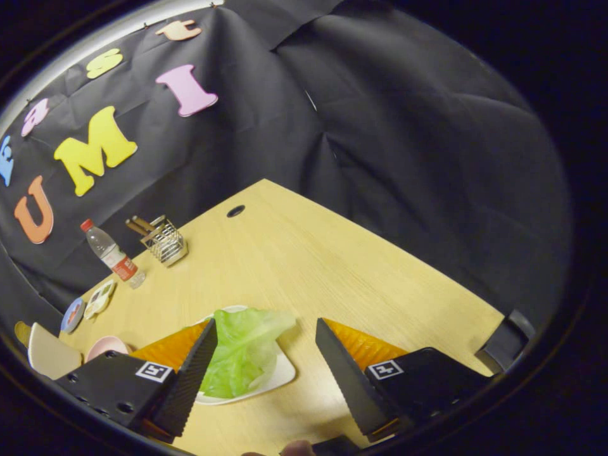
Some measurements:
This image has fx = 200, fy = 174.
- How far is the spot at pixel <180, 216> to the spot at pixel <370, 271>, in metres? Round it. Reply in plain English.
- Looks like 0.76 meters.
- i need the depth for the spot at pixel <370, 271>
(in metres) Round it. Reply in plain English.
- Close to 0.21 meters.
- Estimate how far from the lens the spot at pixel <387, 320> is. (in metres) Round it. Reply in plain English.
- It's 0.15 meters away.
- Measure how much further back the spot at pixel <149, 336> is relative to the spot at pixel <335, 358>. (in metres) Round it. Reply in plain English.
- It's 0.12 meters deeper.
- Range to the spot at pixel <180, 216>, in metres? Round it. Reply in plain English.
- Roughly 0.71 meters.
- Need depth of the spot at pixel <408, 155> from the camera. (in metres) Round it. Reply in plain English.
- 0.53 meters from the camera.
- Depth estimate for the spot at pixel <256, 306>, please. (in metres) Round it. Reply in plain English.
- The spot at pixel <256, 306> sits about 0.22 meters away.
- For the log: distance between the spot at pixel <256, 306> and the spot at pixel <335, 358>, in metres? Round it. Reply in plain English.
- The distance is about 0.15 meters.
